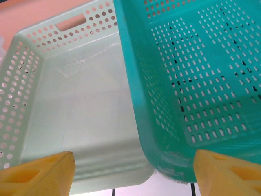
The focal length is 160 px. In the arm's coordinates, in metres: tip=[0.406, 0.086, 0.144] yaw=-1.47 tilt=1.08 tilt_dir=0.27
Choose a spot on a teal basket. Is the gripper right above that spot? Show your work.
Teal basket: at (195, 81)
Where the gripper would land: (165, 184)
Offset right in the picture: about 0.065 m
Offset up in the picture: about 0.139 m
Picture right, in the arm's axes = (cos(yaw), sin(yaw)) = (cos(-1.47), sin(-1.47)) = (0.101, -0.995)
Picture up, in the arm's axes = (-sin(yaw), cos(yaw)) = (0.995, 0.101)
Move = offset right * picture right + offset up * picture up = 0.065 * (0.101, -0.995) + 0.139 * (0.995, 0.101) = (0.145, -0.051) m
Target = tip + move = (0.406, 0.086) + (0.145, -0.051) = (0.551, 0.035) m
Distance to move = sqrt(0.145^2 + (-0.051)^2) = 0.154 m
Lined up (within 0.02 m)? 0.154 >= 0.02, so no
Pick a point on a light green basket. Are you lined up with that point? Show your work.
Light green basket: at (81, 105)
Where the gripper would land: (165, 184)
Offset right in the picture: about -0.136 m
Offset up in the picture: about 0.134 m
Picture right, in the arm's axes = (cos(yaw), sin(yaw)) = (cos(-1.47), sin(-1.47)) = (0.101, -0.995)
Picture up, in the arm's axes = (-sin(yaw), cos(yaw)) = (0.995, 0.101)
Move = offset right * picture right + offset up * picture up = -0.136 * (0.101, -0.995) + 0.134 * (0.995, 0.101) = (0.120, 0.149) m
Target = tip + move = (0.406, 0.086) + (0.120, 0.149) = (0.526, 0.235) m
Distance to move = sqrt(0.120^2 + 0.149^2) = 0.191 m
Lined up (within 0.02 m)? 0.191 >= 0.02, so no
